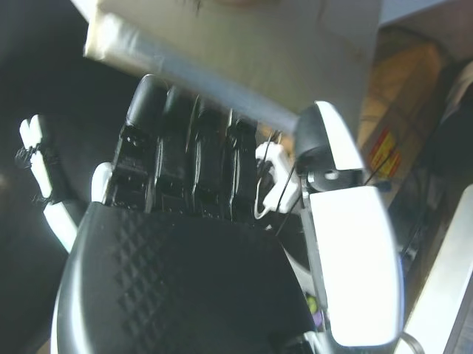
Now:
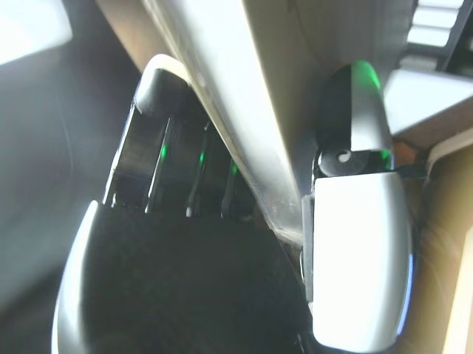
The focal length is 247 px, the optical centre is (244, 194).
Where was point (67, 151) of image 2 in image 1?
out of view
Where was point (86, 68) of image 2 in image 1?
out of view
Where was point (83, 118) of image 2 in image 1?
out of view
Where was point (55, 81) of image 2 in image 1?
out of view
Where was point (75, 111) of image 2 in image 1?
out of view
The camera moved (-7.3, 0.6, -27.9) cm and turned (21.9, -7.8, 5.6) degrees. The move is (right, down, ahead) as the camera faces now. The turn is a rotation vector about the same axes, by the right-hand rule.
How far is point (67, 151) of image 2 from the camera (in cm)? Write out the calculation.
In image 1: out of view, so can't triangulate
Estimated depth ≈ 74.1 cm
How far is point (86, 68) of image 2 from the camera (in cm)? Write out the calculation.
In image 1: out of view, so can't triangulate
Estimated depth ≈ 67.2 cm
